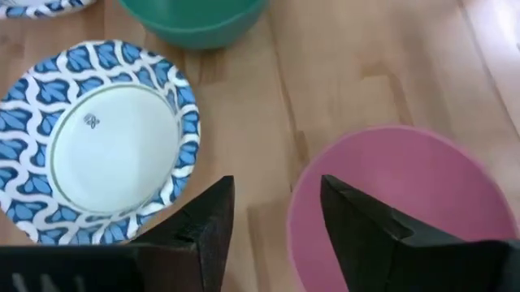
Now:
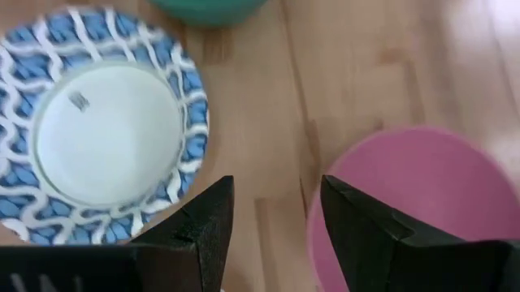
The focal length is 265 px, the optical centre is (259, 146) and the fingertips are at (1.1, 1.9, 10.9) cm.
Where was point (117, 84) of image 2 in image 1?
[123, 104]
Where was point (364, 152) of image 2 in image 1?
[342, 149]
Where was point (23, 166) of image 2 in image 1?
[39, 177]
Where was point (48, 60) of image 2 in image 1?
[66, 85]
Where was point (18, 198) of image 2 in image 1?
[33, 204]
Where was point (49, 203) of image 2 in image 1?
[58, 209]
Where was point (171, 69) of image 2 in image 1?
[168, 87]
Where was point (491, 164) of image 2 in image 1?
[470, 162]
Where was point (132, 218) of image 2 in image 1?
[128, 221]
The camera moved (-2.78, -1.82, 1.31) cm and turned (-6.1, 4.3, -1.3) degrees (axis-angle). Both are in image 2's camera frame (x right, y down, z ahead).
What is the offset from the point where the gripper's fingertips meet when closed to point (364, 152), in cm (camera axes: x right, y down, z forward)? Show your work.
In image 1: (342, 149)
Lens distortion: small
Corrected for the turn = (342, 149) rotated by (6.1, -4.3, 1.3) degrees = (321, 123)
Shift in x = 321 − 364 = -43 px
Pixels from centre = 321 − 259 = 62 px
Depth = (focal length × move right − pixels from centre × move ahead) / shift = (265 × (-2.78) − 62 × 1.31) / (-43) = (-736.7 − 81.22) / (-43) = -817.92 / (-43) = 19.0 cm
Right of the camera = (x − centre x) × depth / focal length = (364 − 259) × 19.0 / 265 = 7.5 cm
Down from the camera = (y − centre y) × depth / focal length = (152 − 146) × 19.0 / 265 = 0.4 cm
From the fingertips = (right, down, depth) − fingertips = (7.5, 0.4, 19.0) − (1.1, 1.9, 10.9) = (6.4, -1.5, 8.1) cm
If I closed now, would that point be between the fingertips? no
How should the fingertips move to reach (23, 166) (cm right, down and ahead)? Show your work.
In image 1: (39, 177)
Lens distortion: small
Corrected for the turn = (39, 177) rotated by (6.1, -4.3, 1.3) degrees = (4, 144)
Shift in y = 144 − 166 = -22 px
Pixels from centre = 144 − 146 = -2 px
Depth = (focal length × move down − pixels from centre × move ahead) / shift = (265 × (-1.82) − (-2) × 1.31) / (-22) = (-482.3 − (-2.62)) / (-22) = -479.68 / (-22) = 21.8 cm
Right of the camera ≈ -19.7 cm
Down from the camera ≈ 1.7 cm
From the fingertips = (right, down, depth) − fingertips = (-19.7, 1.7, 21.8) − (1.1, 1.9, 10.9) = (-20.8, -0.2, 10.9) cm
If I closed now, would that point be between the fingertips? no
